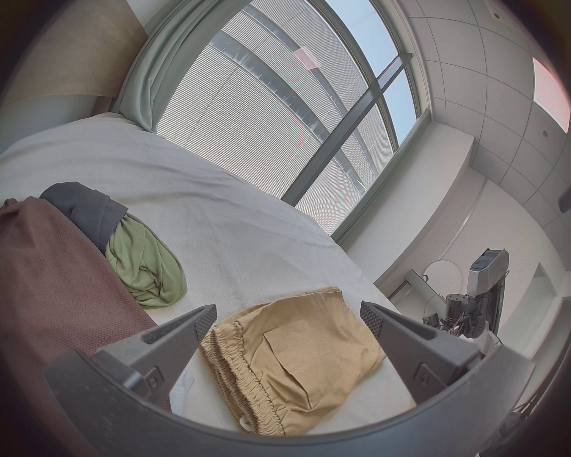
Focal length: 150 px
Comparing pixel (320, 297) and pixel (248, 325), the more distant object is pixel (320, 297).
Pixel (372, 264) has a depth from the camera of 73.5 in.
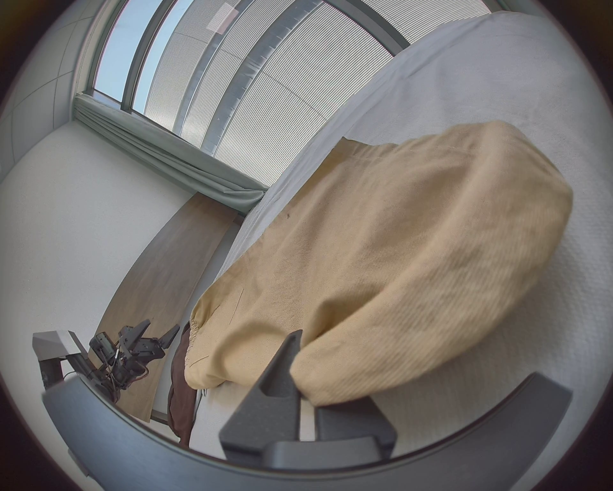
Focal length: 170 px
Comparing pixel (329, 258) and pixel (301, 120), the more distant object is pixel (301, 120).
Pixel (349, 168) has a depth from the camera of 6.5 in.
